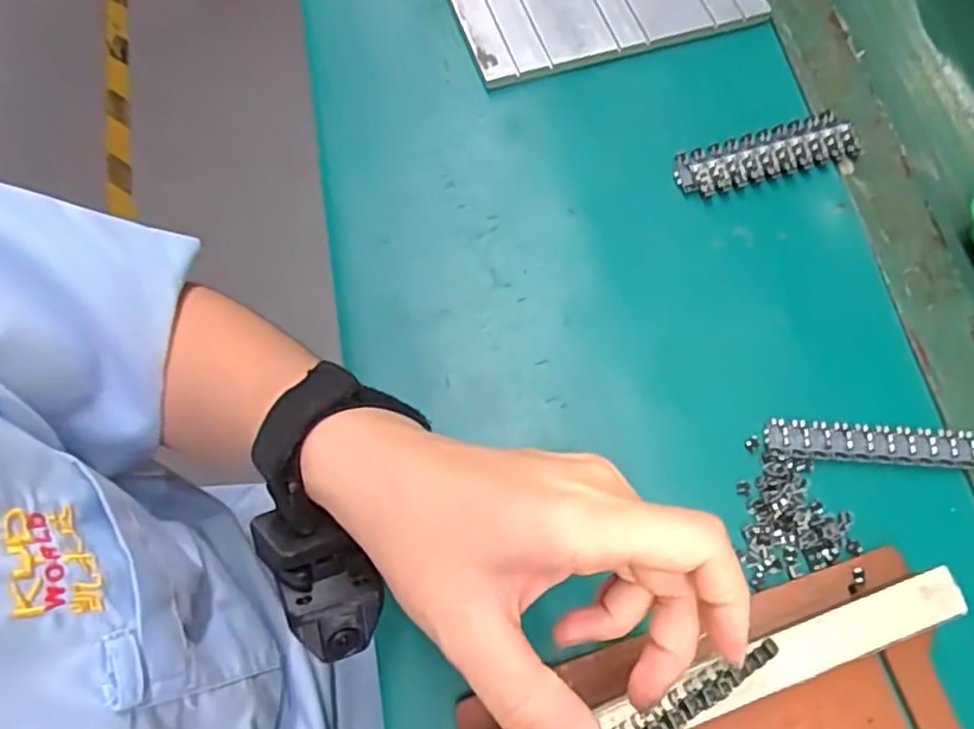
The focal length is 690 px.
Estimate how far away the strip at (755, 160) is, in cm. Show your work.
Edge pixels: (674, 179), (853, 132)
True span ≈ 11.1 cm
Apparent span = √((853 - 674)² + (179 - 132)²) = 185 px
Distance = focal length · true span / apparent span = 690 · 11.1 / 185 = 41.4 cm
